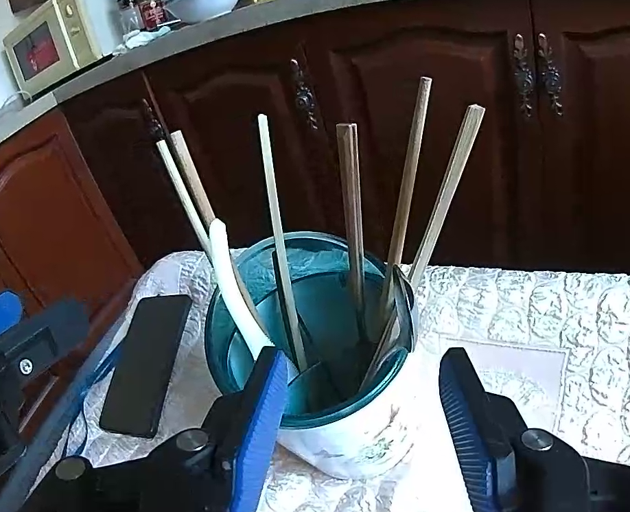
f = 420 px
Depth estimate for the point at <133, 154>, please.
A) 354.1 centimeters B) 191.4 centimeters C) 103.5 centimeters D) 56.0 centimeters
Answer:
C
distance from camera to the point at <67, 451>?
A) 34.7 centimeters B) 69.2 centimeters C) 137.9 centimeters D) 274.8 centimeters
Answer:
A
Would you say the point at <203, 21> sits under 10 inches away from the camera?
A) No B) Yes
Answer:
A
